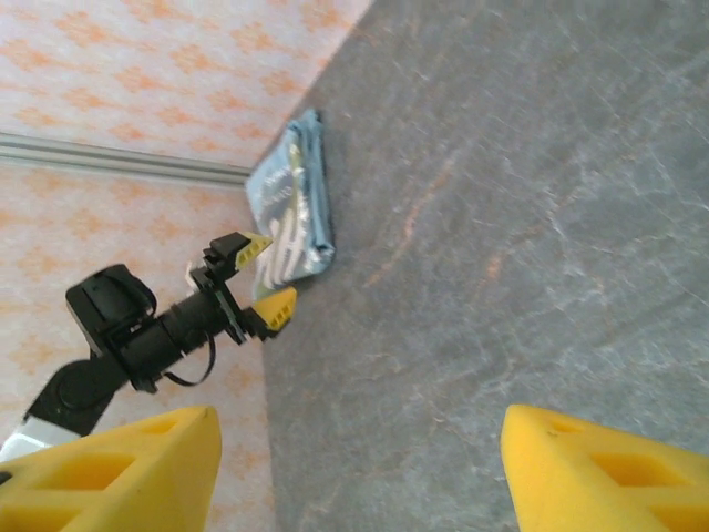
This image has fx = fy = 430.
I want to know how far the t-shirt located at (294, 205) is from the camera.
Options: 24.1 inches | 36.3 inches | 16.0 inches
24.1 inches
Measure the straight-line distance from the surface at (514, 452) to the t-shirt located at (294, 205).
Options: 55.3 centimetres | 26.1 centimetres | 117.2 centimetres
55.3 centimetres
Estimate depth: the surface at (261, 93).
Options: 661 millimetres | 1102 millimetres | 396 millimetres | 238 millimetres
661 millimetres
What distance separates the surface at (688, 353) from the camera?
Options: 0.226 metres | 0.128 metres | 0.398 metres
0.226 metres
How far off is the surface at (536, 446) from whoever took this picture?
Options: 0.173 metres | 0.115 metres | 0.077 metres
0.077 metres
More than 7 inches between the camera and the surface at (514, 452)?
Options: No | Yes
No
